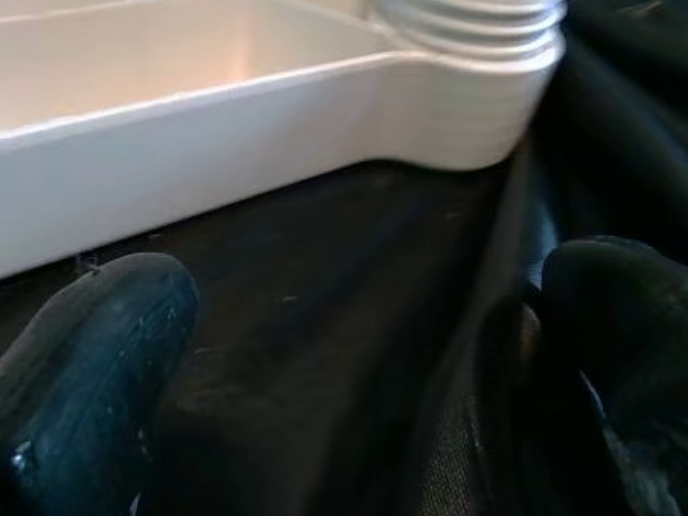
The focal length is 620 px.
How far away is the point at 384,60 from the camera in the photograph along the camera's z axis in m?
0.138

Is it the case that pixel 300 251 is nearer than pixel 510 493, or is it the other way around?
pixel 510 493

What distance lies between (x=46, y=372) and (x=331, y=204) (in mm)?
95

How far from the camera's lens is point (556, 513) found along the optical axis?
9.0 cm

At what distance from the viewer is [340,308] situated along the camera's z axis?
0.126m

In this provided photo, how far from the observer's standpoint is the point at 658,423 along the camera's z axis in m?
0.072

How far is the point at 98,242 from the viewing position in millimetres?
125

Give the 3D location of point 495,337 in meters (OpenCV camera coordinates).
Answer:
(0.026, 0.013, 0.108)

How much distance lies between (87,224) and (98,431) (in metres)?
0.067

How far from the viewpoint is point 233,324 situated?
0.119 m

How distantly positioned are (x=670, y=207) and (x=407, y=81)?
6.7 centimetres

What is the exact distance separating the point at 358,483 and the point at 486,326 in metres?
0.036

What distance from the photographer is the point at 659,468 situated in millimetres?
73

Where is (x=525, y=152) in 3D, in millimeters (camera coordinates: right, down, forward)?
(48, -28, 164)

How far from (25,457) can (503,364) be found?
0.073 m

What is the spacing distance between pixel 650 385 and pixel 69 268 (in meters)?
0.107

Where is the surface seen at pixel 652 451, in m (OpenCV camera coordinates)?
(0.035, 0.022, 0.074)

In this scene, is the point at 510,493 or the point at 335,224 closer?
the point at 510,493

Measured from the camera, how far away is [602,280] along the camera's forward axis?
0.281 feet

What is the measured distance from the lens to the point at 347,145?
0.147 metres

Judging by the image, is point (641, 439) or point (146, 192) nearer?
point (641, 439)
